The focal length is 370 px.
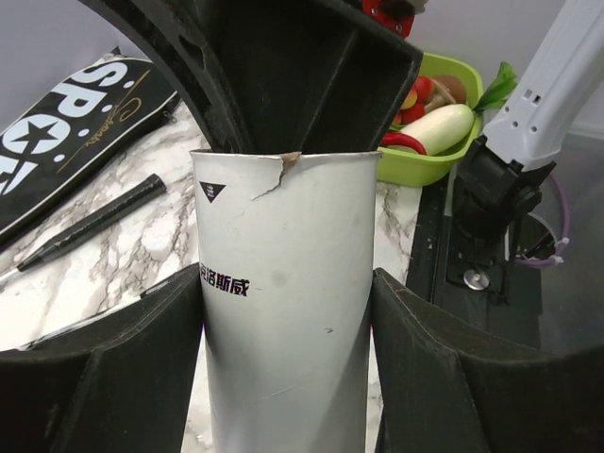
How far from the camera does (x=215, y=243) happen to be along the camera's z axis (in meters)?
0.111

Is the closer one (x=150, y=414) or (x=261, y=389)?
(x=150, y=414)

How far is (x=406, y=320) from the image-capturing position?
9.5 centimetres

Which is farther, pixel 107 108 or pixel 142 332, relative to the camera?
pixel 107 108

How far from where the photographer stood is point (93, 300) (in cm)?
44.7

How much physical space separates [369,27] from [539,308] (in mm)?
457

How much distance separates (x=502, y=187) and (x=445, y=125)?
0.569ft

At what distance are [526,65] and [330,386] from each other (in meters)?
0.692

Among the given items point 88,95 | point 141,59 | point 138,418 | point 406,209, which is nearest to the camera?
point 138,418

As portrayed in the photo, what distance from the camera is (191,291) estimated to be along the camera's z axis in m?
0.124

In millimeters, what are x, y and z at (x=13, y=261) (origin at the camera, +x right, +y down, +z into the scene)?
(-381, 40, 478)

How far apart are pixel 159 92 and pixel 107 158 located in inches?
6.67

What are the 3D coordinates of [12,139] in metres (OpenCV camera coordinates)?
(-0.486, -0.153, 0.609)

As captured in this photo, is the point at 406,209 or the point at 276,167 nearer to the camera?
the point at 276,167

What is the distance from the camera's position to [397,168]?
0.526 metres

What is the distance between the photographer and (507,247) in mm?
495

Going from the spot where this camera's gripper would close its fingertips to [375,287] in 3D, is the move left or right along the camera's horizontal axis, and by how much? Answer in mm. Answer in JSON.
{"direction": "right", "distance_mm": 31}

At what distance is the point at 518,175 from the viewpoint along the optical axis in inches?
14.65

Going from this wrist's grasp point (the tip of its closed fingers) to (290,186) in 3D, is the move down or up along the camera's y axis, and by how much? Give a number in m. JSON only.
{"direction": "up", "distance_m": 0.031}

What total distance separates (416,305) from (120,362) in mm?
75

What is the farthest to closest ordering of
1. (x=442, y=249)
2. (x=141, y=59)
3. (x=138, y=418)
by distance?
(x=141, y=59) → (x=442, y=249) → (x=138, y=418)

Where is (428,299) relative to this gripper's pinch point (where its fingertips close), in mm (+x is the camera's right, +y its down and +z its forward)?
(159, 66, 304)

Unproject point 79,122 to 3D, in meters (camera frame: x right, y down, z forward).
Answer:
(-0.390, -0.189, 0.634)

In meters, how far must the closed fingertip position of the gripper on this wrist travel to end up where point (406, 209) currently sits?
0.420

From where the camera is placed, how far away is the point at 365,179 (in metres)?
0.111

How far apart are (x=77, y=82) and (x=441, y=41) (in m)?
0.671

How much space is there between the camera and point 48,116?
25.26 inches
